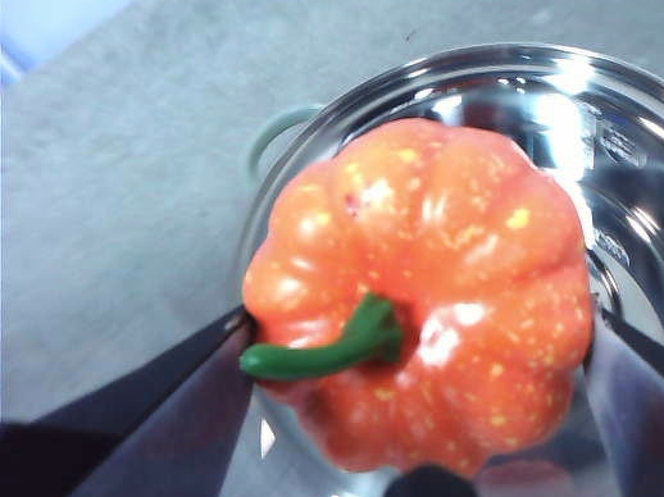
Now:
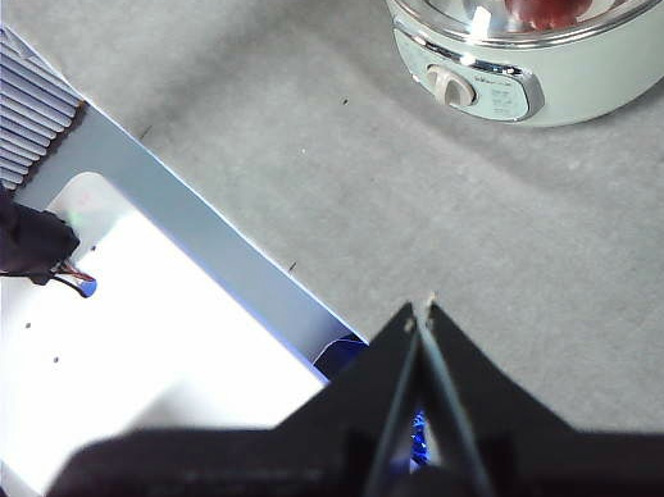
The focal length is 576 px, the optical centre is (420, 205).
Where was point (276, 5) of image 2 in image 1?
[160, 272]
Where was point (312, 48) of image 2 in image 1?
hidden
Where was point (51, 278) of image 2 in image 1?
out of view
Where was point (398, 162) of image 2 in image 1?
out of view
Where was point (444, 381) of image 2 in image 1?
on the gripper
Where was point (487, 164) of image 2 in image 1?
out of view
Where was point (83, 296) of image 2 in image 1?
out of view
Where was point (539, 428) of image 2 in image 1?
on the gripper
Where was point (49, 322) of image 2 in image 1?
out of view
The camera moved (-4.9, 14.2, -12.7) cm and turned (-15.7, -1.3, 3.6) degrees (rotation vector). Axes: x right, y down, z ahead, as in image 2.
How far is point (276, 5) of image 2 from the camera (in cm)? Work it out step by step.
In image 1: (160, 272)
Lens distortion: small
Without the rotation = (160, 272) rotated by (15.7, 1.3, -3.6) degrees = (175, 129)
Parallax in y = 129 − 5 = 124 px
Pixels from centre = 129 − 205 = -76 px
Depth = (focal length × move down − pixels from centre × move ahead) / parallax = (576 × 14.2 − (-76) × (-12.7)) / 124 = (8179.2 − 965.2) / 124 = 7214 / 124 = 58.2 cm
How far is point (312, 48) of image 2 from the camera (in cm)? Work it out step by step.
In image 1: hidden, so can't triangulate
Estimated depth ≈ 56.3 cm
